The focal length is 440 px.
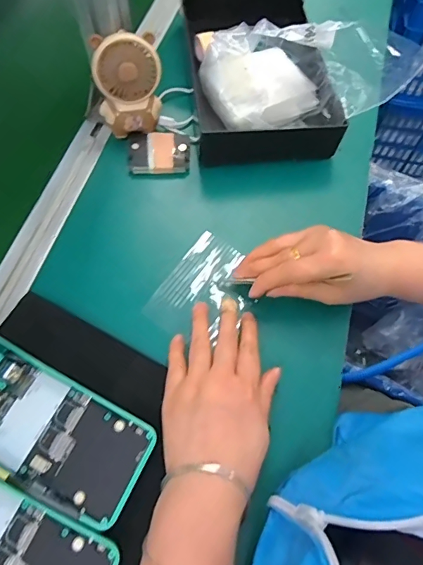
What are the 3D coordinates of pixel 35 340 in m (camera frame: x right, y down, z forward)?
(-0.153, 0.049, 0.399)

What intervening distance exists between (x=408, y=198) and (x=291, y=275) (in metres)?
0.37

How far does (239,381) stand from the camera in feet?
1.18

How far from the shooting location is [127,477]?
35.6cm

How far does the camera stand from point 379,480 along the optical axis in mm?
268

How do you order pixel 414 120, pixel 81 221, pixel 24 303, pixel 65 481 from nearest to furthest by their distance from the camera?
1. pixel 65 481
2. pixel 24 303
3. pixel 81 221
4. pixel 414 120

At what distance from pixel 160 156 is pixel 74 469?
30.6 cm

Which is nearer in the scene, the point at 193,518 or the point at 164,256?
the point at 193,518

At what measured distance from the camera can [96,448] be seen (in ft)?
1.19

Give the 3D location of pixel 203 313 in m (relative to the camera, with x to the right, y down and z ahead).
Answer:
(-0.007, 0.027, 0.410)

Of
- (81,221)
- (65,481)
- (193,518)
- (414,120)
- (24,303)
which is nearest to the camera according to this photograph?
(193,518)

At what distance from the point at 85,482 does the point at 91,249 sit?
0.686ft

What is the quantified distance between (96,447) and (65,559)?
7.0 centimetres

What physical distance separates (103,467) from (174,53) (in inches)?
17.86

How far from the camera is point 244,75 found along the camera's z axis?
1.425 ft

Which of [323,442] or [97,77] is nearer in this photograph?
[323,442]

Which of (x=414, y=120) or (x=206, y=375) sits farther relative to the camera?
(x=414, y=120)

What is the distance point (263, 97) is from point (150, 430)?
32.8 centimetres

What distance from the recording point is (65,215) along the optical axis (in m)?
0.47

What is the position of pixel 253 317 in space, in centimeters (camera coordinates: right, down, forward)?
(3.9, 3.1, 41.3)

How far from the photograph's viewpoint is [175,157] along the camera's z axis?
0.48 metres

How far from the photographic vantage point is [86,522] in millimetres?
341

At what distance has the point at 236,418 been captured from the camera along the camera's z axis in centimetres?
34.2
